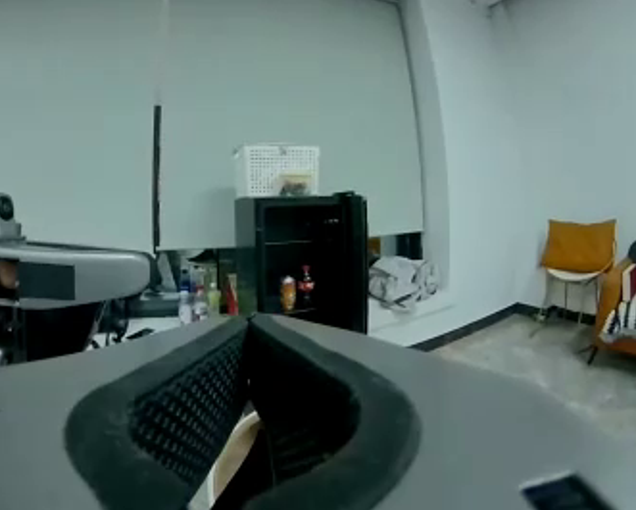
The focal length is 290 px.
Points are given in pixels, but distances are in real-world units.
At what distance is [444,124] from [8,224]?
220.2 centimetres

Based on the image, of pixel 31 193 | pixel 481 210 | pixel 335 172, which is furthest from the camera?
pixel 481 210

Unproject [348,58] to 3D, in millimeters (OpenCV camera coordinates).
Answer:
(263, -1279, 1673)

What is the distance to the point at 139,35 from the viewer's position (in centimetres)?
109.6

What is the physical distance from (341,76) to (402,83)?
0.54 metres

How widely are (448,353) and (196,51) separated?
2.48 metres

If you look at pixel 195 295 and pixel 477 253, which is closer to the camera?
pixel 195 295

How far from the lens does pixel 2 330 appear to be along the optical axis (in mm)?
118

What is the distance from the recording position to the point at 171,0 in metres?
1.12

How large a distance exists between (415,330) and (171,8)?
251.8cm

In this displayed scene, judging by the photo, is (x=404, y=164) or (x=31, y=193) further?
(x=404, y=164)

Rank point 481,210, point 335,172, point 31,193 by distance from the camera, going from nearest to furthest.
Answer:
point 31,193 < point 335,172 < point 481,210

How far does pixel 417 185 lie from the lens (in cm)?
205.9

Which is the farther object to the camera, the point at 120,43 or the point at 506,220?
the point at 506,220

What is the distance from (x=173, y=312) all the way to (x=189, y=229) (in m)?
0.49

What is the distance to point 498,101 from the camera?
2112 mm

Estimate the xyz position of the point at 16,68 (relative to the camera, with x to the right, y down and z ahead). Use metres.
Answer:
(-1.640, -0.917, 0.818)

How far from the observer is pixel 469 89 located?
1936 millimetres

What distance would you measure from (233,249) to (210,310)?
1.163 ft

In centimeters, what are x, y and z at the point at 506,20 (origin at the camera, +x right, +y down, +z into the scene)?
(188.3, -193.9, 196.8)

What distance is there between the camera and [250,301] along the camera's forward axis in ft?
3.66

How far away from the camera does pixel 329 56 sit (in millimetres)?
1610

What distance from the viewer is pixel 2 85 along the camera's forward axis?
2.650 feet
